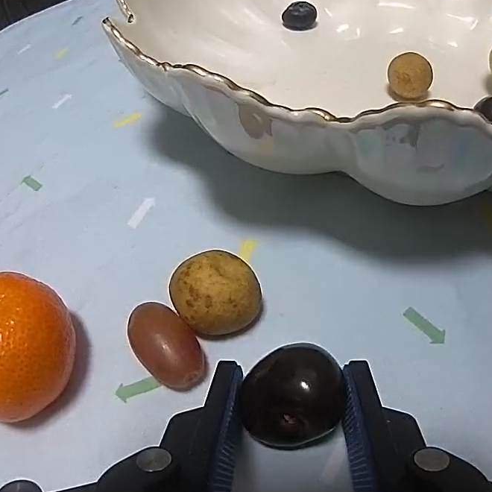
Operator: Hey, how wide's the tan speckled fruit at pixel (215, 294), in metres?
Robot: 0.026 m.
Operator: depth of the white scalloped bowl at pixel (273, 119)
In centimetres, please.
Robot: 11.7 cm.
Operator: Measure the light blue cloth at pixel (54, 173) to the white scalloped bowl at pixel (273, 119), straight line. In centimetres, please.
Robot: 13.0 cm.
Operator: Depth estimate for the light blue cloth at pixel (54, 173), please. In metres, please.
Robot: 0.191 m.
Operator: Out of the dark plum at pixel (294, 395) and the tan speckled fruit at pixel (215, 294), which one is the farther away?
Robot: The tan speckled fruit.
